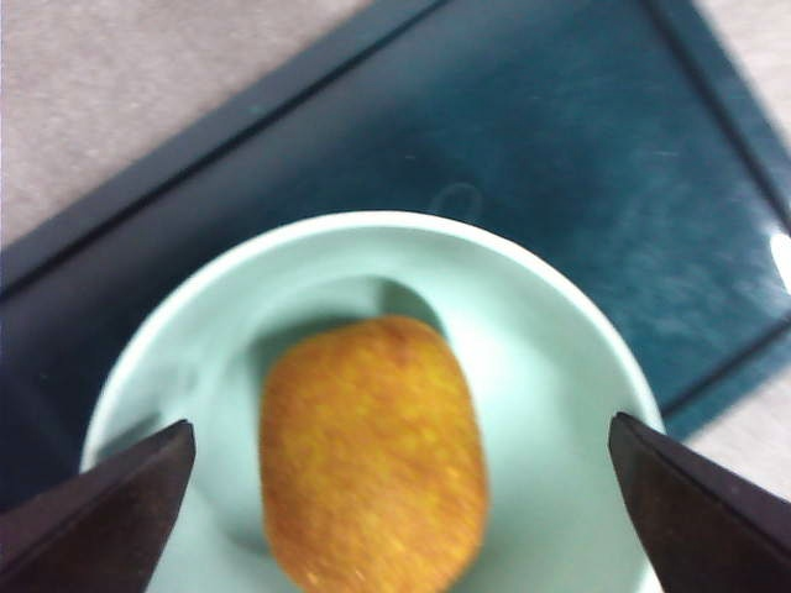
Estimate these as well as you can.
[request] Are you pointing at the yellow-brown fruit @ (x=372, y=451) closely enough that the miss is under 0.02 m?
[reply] Yes
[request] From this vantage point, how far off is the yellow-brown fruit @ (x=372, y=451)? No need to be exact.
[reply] 0.13 m
